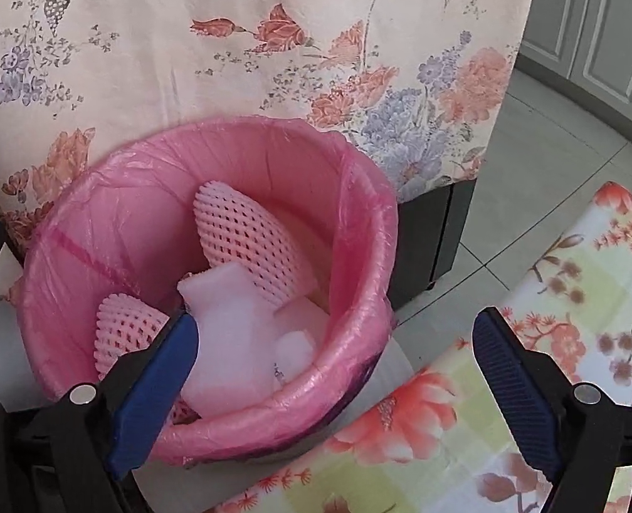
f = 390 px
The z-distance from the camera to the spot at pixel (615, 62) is 1.04 m.
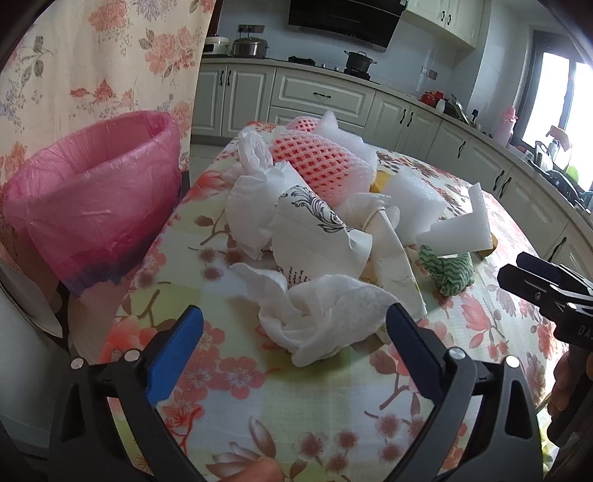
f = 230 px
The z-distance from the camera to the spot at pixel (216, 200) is 0.24 m.
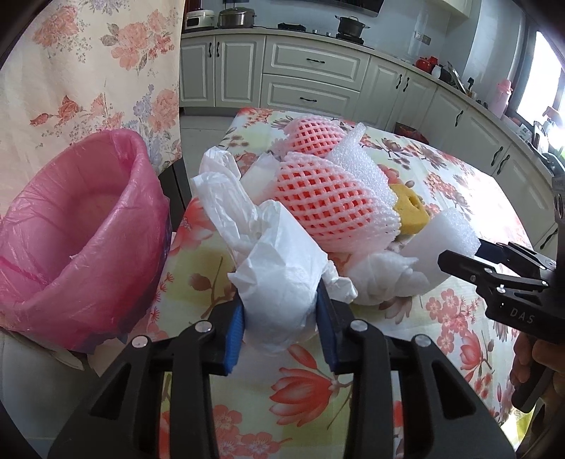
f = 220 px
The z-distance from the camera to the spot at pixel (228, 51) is 1.15 m.
